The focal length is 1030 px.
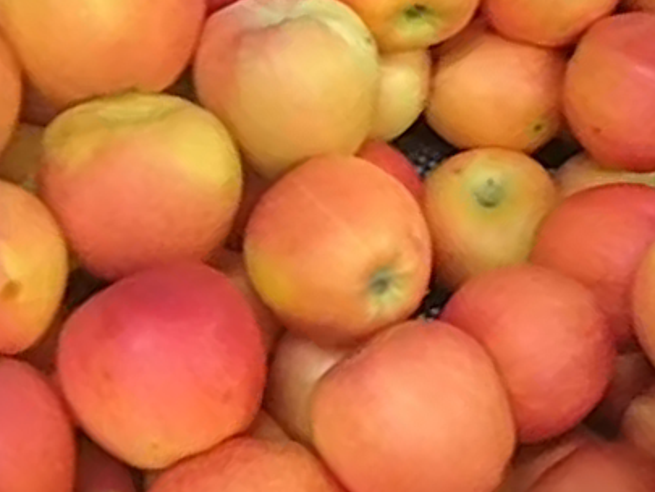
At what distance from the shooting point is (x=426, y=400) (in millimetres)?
334

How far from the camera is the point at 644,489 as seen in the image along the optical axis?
0.372m

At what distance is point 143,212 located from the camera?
370 mm

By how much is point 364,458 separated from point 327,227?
0.085 meters

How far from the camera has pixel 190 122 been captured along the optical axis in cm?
37.9

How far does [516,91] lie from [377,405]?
7.93 inches

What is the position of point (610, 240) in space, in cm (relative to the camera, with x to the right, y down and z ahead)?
(11.4, -0.2, 40.6)

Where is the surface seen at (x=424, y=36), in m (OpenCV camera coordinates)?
(0.042, -0.089, 0.441)

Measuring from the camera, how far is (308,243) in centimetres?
37.3

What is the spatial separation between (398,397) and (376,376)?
0.011 meters

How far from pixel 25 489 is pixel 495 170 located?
24.6 cm

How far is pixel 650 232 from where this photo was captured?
1.318 feet

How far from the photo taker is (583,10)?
0.439 m

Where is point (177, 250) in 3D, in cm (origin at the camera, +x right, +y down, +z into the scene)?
(-5.3, 0.2, 37.8)

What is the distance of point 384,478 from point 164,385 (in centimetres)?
7.8

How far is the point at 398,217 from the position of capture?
0.378m

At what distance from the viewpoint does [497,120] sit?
48.1 cm

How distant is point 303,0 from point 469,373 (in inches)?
6.49
